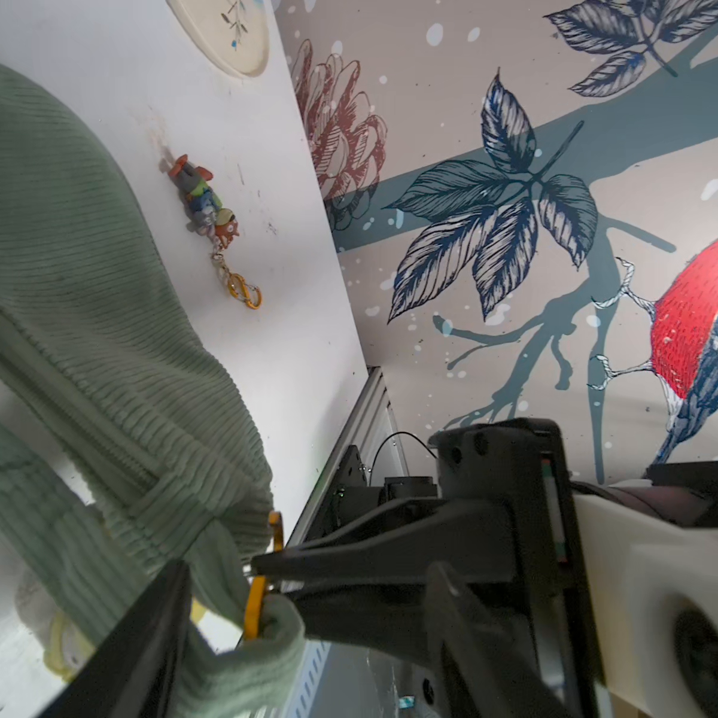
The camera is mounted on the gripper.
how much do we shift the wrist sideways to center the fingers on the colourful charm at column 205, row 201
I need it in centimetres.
9.1 centimetres to the left
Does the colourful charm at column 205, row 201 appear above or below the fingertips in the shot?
Above
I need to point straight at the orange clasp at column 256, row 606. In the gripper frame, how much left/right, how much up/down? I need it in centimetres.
1.6 centimetres to the left / 2.7 centimetres down
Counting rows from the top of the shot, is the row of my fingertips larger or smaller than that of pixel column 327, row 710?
Smaller
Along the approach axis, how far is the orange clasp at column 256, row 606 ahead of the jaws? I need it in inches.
0.4 inches
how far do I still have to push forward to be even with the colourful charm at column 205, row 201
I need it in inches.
11.8 inches
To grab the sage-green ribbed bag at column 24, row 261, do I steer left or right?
Left
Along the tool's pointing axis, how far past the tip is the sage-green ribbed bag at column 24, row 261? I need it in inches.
5.2 inches
